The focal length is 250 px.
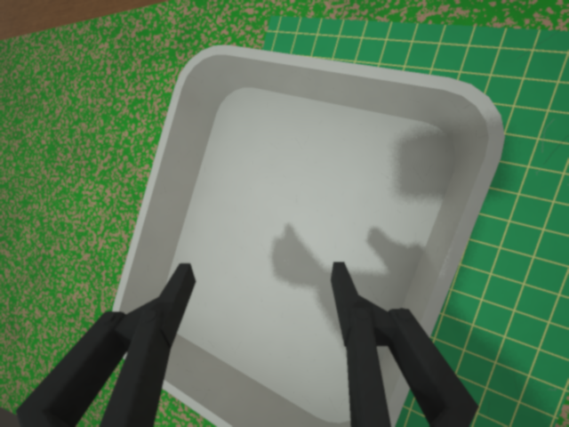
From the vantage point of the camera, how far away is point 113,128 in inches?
12.47

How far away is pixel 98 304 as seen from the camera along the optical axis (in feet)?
1.04

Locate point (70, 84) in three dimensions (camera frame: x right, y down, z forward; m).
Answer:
(-0.296, -0.179, 0.343)

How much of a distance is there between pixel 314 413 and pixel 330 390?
0.03 meters

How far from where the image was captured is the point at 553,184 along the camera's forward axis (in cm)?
18.2

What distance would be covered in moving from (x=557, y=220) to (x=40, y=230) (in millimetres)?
579

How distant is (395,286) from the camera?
0.690ft

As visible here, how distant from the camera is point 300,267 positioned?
9.28 inches

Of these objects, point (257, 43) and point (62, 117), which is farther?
point (62, 117)

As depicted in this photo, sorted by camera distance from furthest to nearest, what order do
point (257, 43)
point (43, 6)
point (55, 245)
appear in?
point (43, 6), point (55, 245), point (257, 43)

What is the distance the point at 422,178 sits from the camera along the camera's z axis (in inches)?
8.10

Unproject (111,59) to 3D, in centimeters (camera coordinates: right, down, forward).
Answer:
(-22.4, -20.0, 32.0)

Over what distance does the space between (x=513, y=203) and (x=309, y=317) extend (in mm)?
189

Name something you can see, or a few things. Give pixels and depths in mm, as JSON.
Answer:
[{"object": "bin", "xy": [294, 206], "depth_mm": 238}]

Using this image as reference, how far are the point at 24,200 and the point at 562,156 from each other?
0.62 meters

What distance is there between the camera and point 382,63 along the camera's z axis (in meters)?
0.22

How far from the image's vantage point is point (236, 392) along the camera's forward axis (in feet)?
0.74

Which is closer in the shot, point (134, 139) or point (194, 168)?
point (194, 168)
